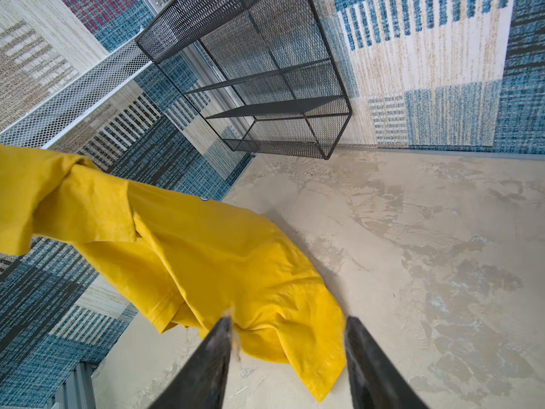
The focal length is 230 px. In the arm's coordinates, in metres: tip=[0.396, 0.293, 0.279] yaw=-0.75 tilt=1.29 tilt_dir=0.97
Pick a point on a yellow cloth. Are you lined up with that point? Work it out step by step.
Yellow cloth: at (213, 261)
Going straight down, the gripper lands at: (394, 404)
Error right in the picture ≈ -0.157 m
Error up in the picture ≈ 0.129 m
Picture right, in the arm's axes = (cos(yaw), sin(yaw)) = (cos(-0.75), sin(-0.75)) = (0.732, -0.682)
Picture up, in the arm's axes = (-sin(yaw), cos(yaw)) = (0.682, 0.732)
Move = error right × picture right + error up × picture up = -0.157 × (0.732, -0.682) + 0.129 × (0.682, 0.732) = (-0.027, 0.202) m
Goal = tip + move = (0.396, 0.293) + (-0.027, 0.202) = (0.369, 0.495) m
Length of the move = √((-0.027)² + 0.202²) = 0.204 m
Lined up (within 0.02 m)? 0.204 ≥ 0.02, so no
